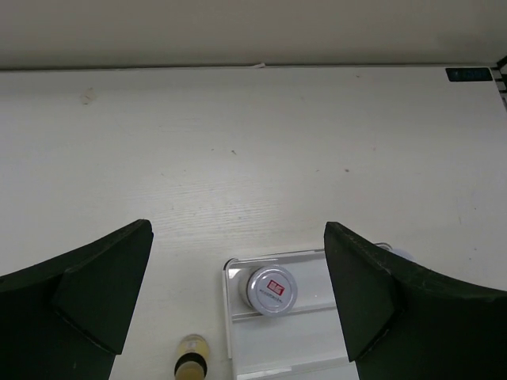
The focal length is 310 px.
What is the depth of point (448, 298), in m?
0.057
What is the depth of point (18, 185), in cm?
47.2
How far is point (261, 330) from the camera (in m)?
0.460
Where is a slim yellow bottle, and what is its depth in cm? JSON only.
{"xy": [191, 367], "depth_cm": 31.5}
